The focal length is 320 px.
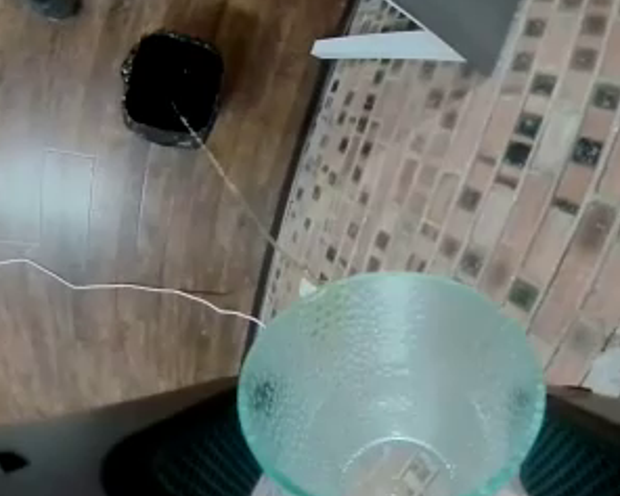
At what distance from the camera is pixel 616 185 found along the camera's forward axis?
1.030 feet

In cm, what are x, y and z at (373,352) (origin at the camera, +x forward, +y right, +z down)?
(10.3, 2.0, 3.6)

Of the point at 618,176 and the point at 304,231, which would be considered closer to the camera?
the point at 618,176

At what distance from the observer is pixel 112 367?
129.6 centimetres

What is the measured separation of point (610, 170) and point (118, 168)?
4.210ft

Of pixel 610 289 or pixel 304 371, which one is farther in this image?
pixel 610 289

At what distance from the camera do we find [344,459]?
107 millimetres

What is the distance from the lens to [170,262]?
121.2cm

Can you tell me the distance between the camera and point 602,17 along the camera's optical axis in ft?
0.99

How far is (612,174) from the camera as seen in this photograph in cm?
31.9

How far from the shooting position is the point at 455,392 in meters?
0.09

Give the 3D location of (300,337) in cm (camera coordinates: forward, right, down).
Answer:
(9.7, -0.3, 2.8)

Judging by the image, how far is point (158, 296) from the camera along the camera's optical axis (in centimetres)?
124.9

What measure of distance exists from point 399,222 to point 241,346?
1.10 meters

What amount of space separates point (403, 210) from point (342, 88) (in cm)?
51.7

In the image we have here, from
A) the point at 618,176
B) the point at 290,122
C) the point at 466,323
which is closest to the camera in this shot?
the point at 466,323

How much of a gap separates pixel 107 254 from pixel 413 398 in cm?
126.5

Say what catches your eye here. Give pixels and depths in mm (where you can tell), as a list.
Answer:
- cup [392, 400]: 107 mm
- thin white cable [28, 264]
